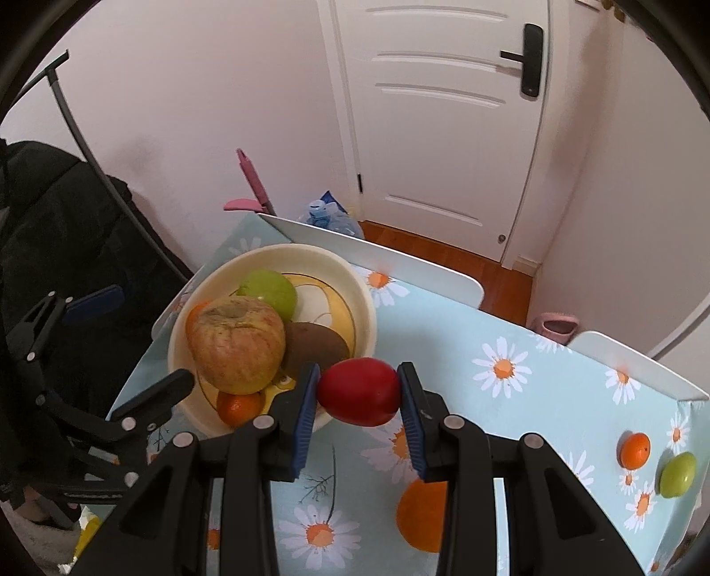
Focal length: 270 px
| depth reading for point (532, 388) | 19 centimeters |
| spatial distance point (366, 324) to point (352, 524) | 16 centimeters |
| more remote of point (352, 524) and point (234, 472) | point (352, 524) |
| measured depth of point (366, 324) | 21 centimeters |
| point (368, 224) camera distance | 144 centimeters |
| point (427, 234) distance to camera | 132 centimeters |
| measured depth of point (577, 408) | 17 centimeters |
